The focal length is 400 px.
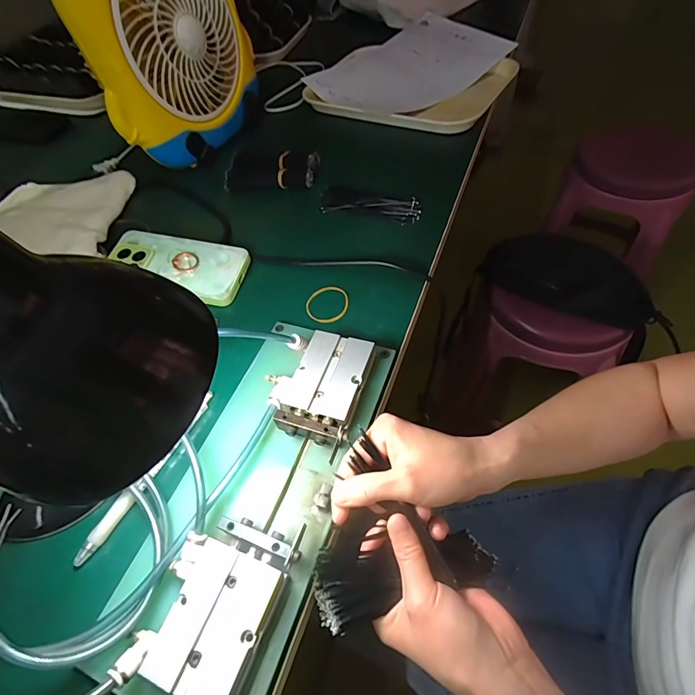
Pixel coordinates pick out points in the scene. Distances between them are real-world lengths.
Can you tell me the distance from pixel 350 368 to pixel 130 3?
50.4 cm

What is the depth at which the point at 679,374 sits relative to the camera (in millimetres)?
315

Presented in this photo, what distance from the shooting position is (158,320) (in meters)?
0.181

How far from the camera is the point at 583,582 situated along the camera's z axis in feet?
1.413

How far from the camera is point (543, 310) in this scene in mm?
725

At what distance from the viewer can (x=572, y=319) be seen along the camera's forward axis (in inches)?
28.06

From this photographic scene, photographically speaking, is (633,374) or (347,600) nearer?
(347,600)

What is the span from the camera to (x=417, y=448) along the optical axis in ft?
0.876

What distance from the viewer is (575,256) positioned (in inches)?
26.14

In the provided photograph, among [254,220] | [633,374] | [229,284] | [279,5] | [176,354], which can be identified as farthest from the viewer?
[279,5]

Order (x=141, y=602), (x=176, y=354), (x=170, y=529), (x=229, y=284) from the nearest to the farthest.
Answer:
(x=176, y=354) < (x=141, y=602) < (x=170, y=529) < (x=229, y=284)

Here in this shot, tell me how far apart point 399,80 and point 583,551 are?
0.752 meters

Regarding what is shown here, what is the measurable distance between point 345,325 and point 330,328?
15 mm

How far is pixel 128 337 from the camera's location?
0.169 meters

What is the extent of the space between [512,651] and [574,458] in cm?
15.0

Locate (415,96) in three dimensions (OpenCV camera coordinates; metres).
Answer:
(0.115, -0.427, 0.675)

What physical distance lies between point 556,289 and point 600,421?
453 millimetres

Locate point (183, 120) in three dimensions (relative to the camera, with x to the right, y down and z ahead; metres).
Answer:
(-0.220, -0.305, 0.533)

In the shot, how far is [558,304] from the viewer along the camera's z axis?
28.19 inches

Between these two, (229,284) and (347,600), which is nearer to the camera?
(347,600)

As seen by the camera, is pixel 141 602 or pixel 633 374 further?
pixel 633 374

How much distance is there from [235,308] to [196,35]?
1.219 ft

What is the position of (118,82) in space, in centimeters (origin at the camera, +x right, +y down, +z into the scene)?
(-27.0, -31.1, 46.7)
